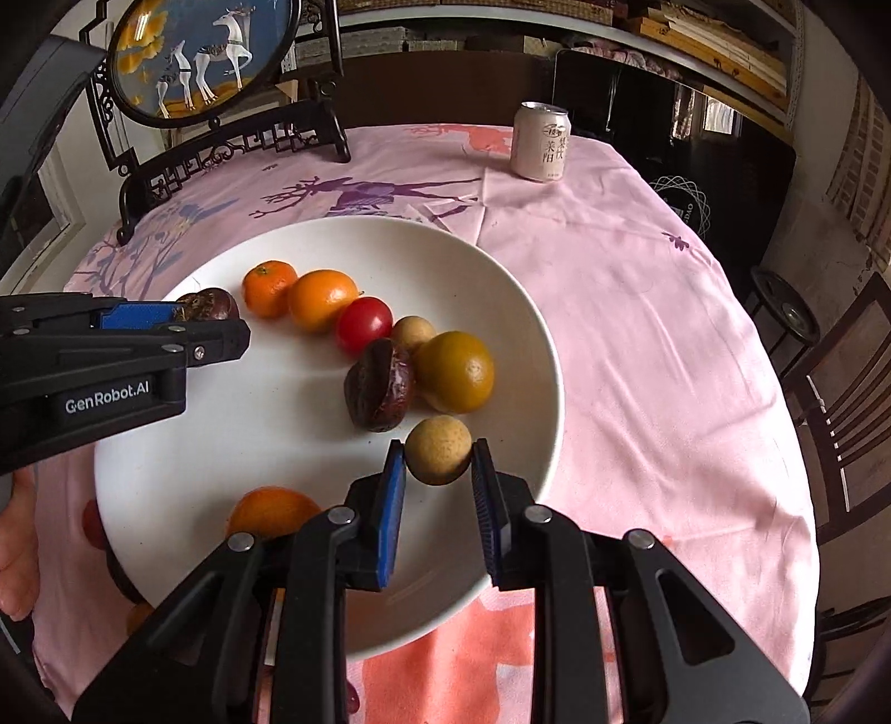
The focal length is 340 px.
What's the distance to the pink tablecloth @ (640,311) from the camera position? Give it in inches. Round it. 8 inches or so.
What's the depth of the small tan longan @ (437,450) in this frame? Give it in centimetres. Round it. About 11 centimetres from the camera.
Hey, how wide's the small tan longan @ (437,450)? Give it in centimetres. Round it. Maybe 2 centimetres.
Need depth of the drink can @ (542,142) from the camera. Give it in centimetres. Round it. It's about 30 centimetres away.
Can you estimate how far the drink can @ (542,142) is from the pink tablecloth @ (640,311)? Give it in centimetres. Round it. Around 23 centimetres, point to point.
